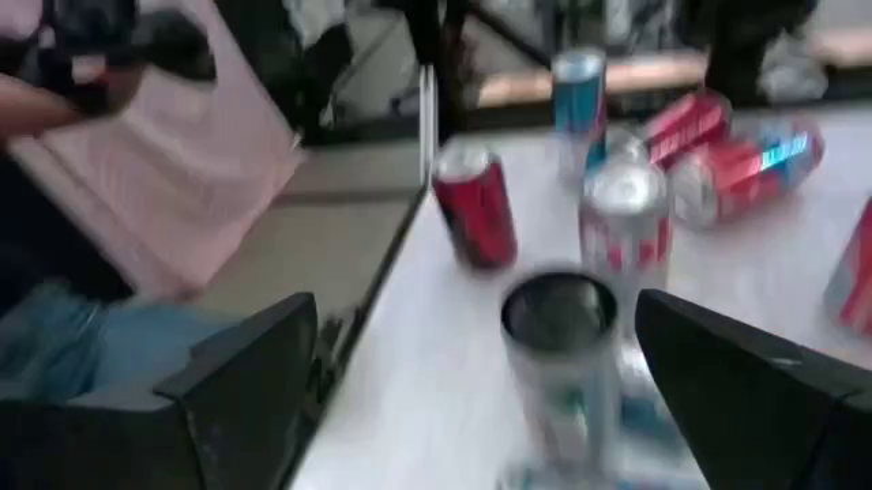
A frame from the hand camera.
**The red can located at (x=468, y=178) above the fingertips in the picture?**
Yes.

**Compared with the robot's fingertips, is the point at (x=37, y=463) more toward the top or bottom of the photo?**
The point at (x=37, y=463) is closer to the bottom edge than the robot's fingertips.

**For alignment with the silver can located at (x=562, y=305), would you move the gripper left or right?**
The side of the gripper that the silver can located at (x=562, y=305) is on is the right.

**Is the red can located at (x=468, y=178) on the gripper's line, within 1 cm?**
No

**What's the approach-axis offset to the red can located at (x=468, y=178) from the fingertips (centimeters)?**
The fingertips would draw level with the red can located at (x=468, y=178) after a forward move of 26.4 cm.

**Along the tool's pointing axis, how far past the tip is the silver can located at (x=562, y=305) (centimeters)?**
The approach depth from the fingertips to the silver can located at (x=562, y=305) is about 9.4 cm.

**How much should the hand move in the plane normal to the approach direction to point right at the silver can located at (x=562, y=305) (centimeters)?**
To line the gripper up with the silver can located at (x=562, y=305) in its own frame, it should move 5.0 cm right and 4.6 cm down.

